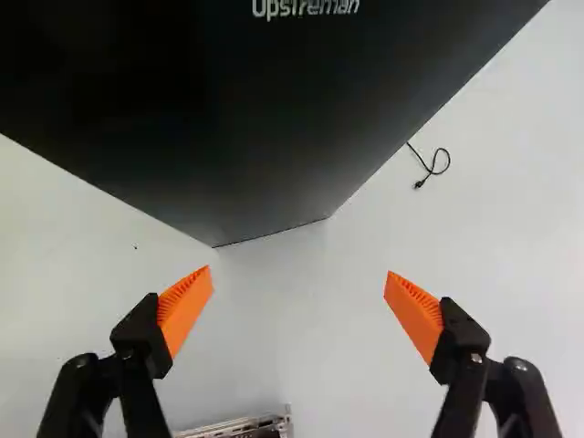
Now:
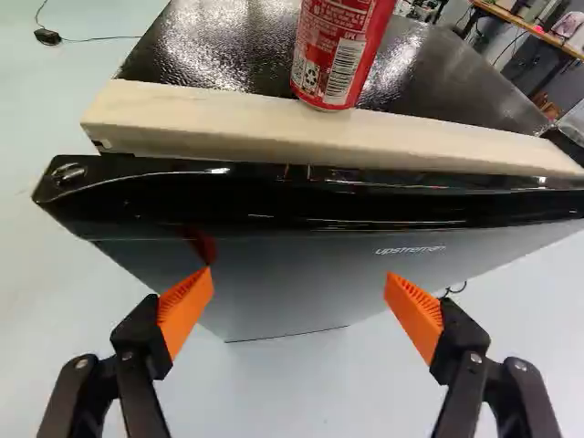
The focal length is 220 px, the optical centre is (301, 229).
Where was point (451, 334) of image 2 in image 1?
on the gripper
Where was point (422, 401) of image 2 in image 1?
[399, 271]
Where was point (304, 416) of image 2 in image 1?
[294, 295]
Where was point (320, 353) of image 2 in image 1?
[304, 245]
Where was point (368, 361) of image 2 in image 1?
[349, 246]
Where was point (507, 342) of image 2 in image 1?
[485, 215]
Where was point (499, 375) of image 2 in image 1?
on the gripper
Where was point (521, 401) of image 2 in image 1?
on the gripper
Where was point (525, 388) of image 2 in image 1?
on the gripper
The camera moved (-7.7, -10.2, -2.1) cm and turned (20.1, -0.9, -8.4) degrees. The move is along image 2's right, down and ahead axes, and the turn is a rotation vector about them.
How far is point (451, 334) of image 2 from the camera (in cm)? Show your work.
Same point in image 1: it moves with the camera, so can't triangulate
Depth by eye ≈ 11.5 cm
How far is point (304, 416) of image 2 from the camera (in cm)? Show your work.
Same point in image 1: (294, 295)
Lens distortion: small
With the camera's turn undone = (294, 295) rotated by (-20.1, 0.9, 8.4) degrees = (279, 391)
Shift in x = 279 − 304 = -25 px
Pixels from centre = 279 − 301 = -22 px
Depth = (focal length × move right − pixels from centre × move ahead) / shift = (220 × (-7.7) − (-22) × (-2.1)) / (-25) = (-1694 − 46.2) / (-25) = -1740.2 / (-25) = 69.6 cm
